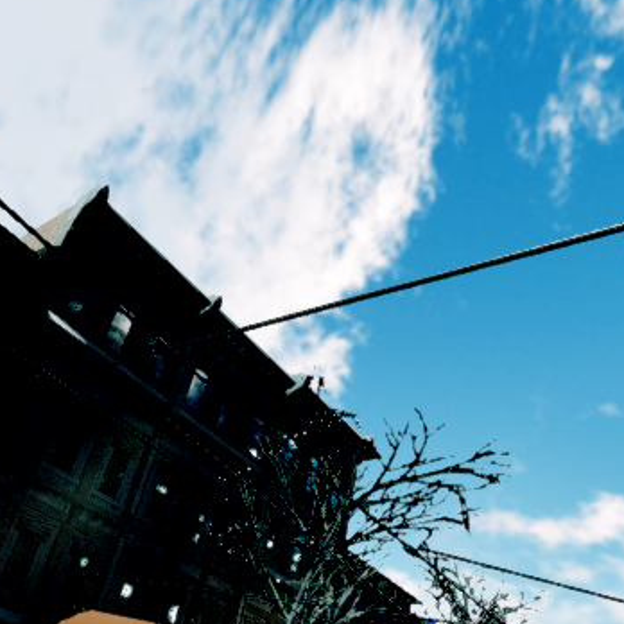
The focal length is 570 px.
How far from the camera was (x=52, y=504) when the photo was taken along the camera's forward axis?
12.7m

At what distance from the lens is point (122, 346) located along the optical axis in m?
15.8

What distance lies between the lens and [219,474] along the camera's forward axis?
58.5 ft

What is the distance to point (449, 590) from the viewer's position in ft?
67.4

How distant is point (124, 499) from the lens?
1464 centimetres

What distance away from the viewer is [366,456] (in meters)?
24.7

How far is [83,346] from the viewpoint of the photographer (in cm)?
1428

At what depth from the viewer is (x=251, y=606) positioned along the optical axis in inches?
675

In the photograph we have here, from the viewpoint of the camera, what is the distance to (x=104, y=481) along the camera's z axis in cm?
1425
